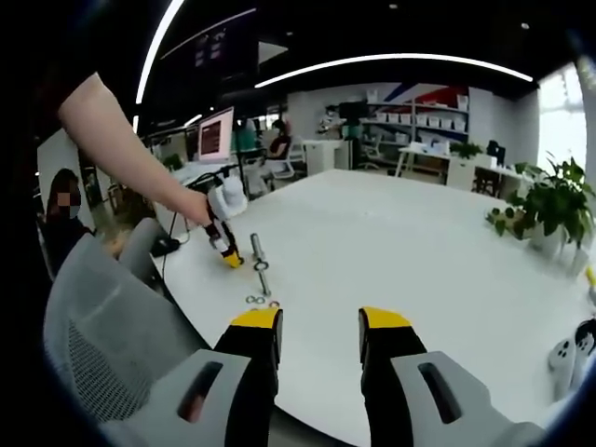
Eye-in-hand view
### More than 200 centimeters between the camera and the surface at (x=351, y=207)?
nope

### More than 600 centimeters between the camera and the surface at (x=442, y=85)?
nope

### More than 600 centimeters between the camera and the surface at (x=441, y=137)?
nope

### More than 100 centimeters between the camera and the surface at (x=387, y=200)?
nope

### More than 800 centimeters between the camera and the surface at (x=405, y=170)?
nope

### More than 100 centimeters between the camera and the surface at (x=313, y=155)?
yep

